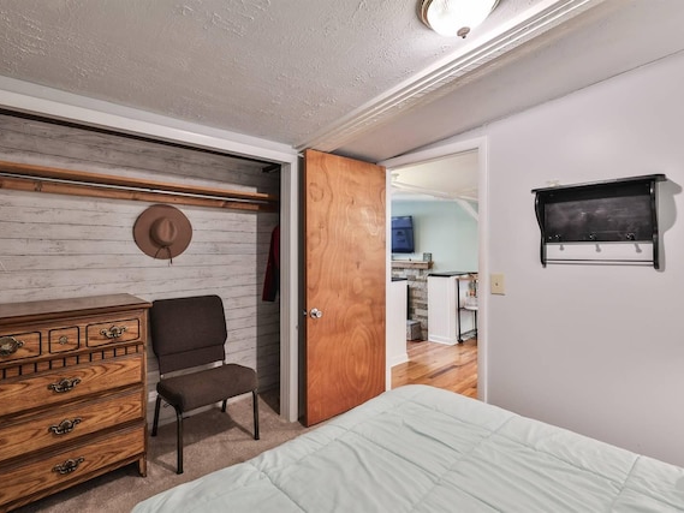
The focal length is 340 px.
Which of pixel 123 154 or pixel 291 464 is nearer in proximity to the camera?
pixel 291 464

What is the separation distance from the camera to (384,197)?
117 inches

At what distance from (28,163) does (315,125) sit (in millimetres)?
1733

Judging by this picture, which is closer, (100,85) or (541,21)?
(541,21)

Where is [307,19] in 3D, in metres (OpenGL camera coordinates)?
(-0.13, 0.88, -1.25)

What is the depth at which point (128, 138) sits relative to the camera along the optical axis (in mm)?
2332

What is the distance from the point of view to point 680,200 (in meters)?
1.55

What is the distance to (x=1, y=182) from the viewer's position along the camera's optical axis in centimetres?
186

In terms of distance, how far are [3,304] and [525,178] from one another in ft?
10.3

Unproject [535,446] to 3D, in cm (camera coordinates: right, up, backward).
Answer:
(65, -64, -115)

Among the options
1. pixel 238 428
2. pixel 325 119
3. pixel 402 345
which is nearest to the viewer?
pixel 325 119

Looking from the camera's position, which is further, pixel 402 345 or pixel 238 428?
pixel 402 345

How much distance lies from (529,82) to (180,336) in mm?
2686

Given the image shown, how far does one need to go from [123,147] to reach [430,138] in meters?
2.18

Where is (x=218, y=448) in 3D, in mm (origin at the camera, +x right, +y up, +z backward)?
(-834, -1292, -2258)

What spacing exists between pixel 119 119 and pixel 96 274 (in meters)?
1.06

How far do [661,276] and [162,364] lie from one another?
2.94 meters

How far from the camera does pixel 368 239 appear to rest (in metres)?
2.84

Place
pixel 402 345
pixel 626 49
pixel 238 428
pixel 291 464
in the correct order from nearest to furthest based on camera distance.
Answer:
pixel 291 464, pixel 626 49, pixel 238 428, pixel 402 345

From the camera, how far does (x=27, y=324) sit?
1.61 m

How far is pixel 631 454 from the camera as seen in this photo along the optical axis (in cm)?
111

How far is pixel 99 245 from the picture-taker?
2257 mm

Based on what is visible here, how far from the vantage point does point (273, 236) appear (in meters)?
2.89
